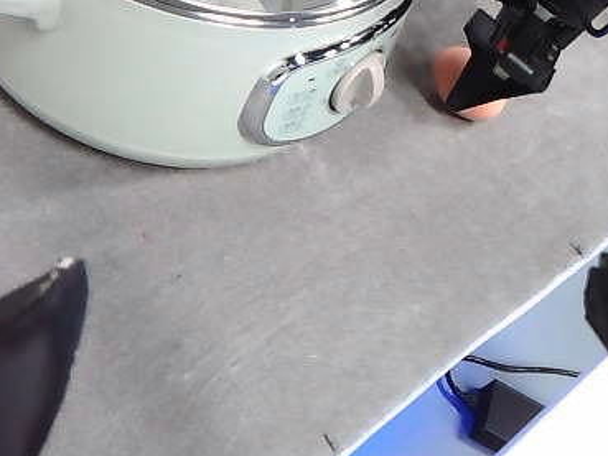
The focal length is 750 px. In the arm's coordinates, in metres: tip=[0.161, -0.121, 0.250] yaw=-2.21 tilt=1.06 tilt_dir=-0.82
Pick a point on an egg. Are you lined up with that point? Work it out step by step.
Egg: at (452, 60)
Spot straight below the gripper: below the picture
Gap right in the picture ≈ 0.153 m
Gap up in the picture ≈ 0.302 m
Picture right, in the arm's axes = (cos(yaw), sin(yaw)) = (cos(-2.21), sin(-2.21)) = (-0.597, -0.803)
Picture up, in the arm's axes = (-sin(yaw), cos(yaw)) = (0.803, -0.597)
Move = gap right × picture right + gap up × picture up = 0.153 × (-0.597, -0.803) + 0.302 × (0.803, -0.597) = (0.151, -0.303) m
New position = tip + move = (0.161, -0.121) + (0.151, -0.303) = (0.312, -0.424) m
Length of the move = √(0.151² + (-0.303)²) = 0.339 m
Lined up (within 0.02 m)? 0.339 ≥ 0.02, so no
